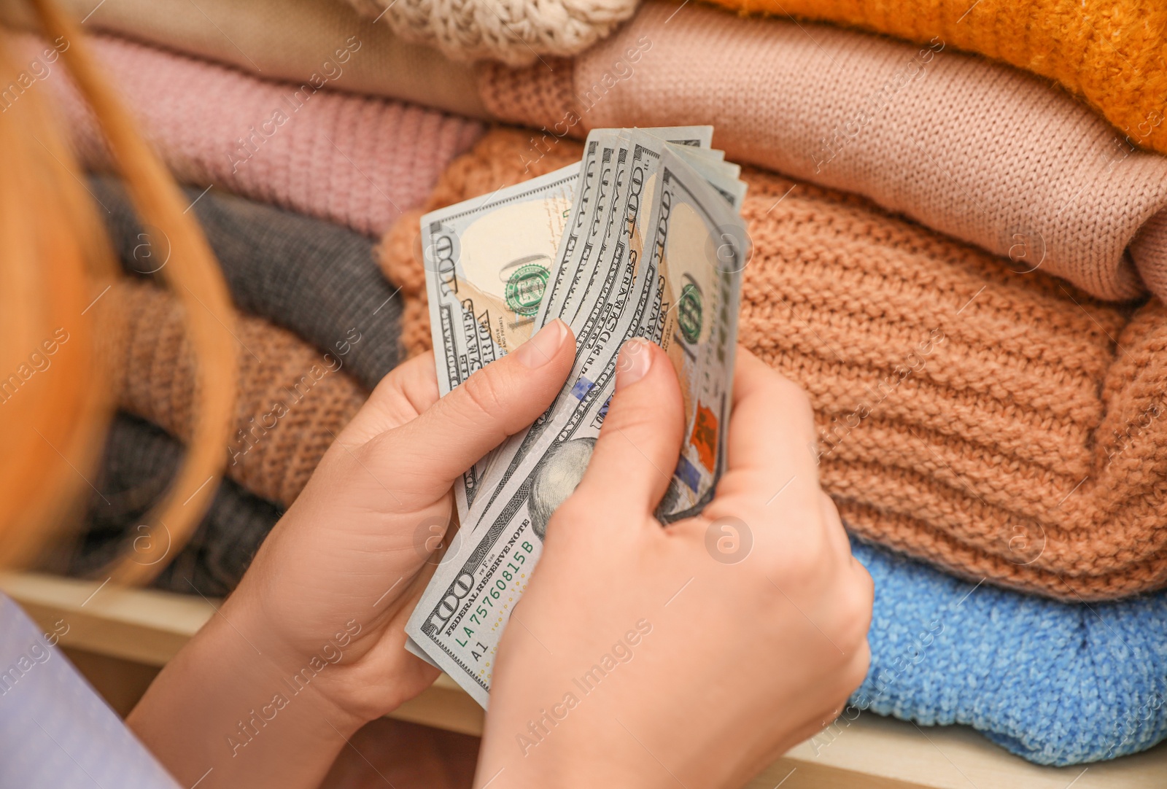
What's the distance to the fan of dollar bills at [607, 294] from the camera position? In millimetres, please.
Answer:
251 mm
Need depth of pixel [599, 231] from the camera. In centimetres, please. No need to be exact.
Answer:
25 cm
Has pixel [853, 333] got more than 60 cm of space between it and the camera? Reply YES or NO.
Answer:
NO
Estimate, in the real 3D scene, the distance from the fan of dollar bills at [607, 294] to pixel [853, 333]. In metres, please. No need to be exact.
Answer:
0.07 m
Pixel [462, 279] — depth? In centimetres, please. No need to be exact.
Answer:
28 cm
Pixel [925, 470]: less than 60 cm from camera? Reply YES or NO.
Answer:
YES
